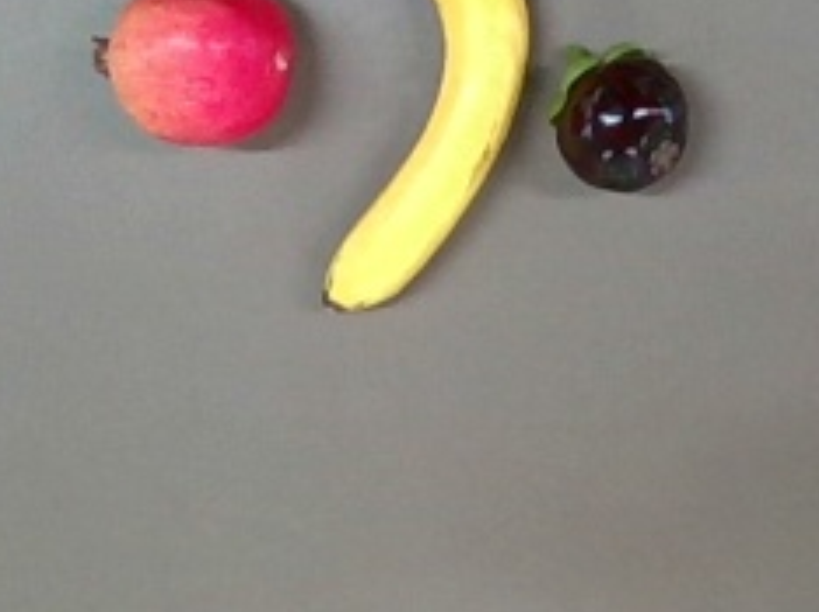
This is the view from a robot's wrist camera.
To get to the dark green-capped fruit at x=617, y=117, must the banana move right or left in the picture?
Right.
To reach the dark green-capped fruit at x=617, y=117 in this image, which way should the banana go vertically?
Up.
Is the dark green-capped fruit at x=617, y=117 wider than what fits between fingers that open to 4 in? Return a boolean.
False
